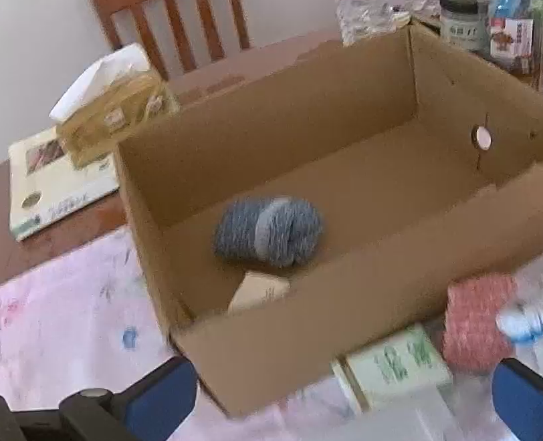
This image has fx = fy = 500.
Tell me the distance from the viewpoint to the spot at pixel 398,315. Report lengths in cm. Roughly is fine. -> about 30 cm
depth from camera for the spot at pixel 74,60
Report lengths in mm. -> about 1241 mm
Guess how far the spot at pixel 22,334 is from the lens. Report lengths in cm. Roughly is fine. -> about 40 cm
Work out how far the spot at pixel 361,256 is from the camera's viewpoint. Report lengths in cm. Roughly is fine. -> about 24 cm
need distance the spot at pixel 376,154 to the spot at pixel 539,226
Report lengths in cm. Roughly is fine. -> about 19 cm
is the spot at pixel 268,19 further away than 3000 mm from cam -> no
